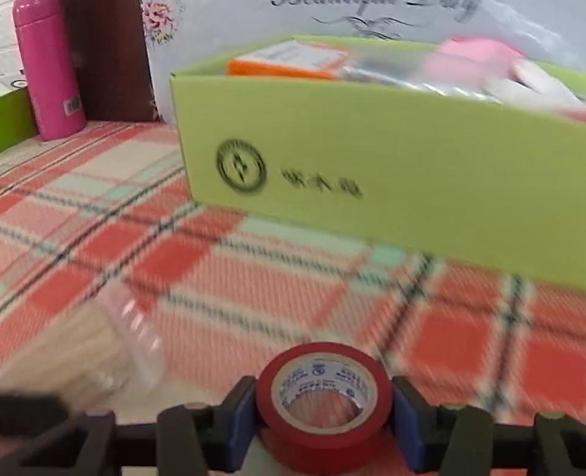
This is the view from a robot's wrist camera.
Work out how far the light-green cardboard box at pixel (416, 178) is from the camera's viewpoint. The light-green cardboard box at pixel (416, 178) lies at roughly 21.3 cm from the camera.
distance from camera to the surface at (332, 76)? The distance between the lens and the surface at (332, 76) is 23.6 cm.
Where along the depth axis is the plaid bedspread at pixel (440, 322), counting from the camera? The camera is separated from the plaid bedspread at pixel (440, 322) by 19.2 cm.
